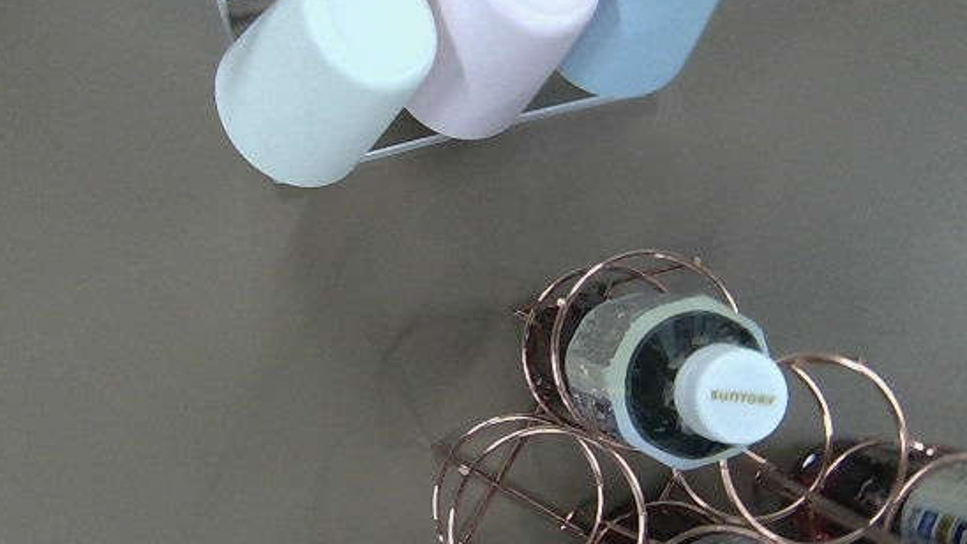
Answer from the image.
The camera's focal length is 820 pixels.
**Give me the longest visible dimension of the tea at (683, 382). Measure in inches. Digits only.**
4

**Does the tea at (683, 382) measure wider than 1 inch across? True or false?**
True

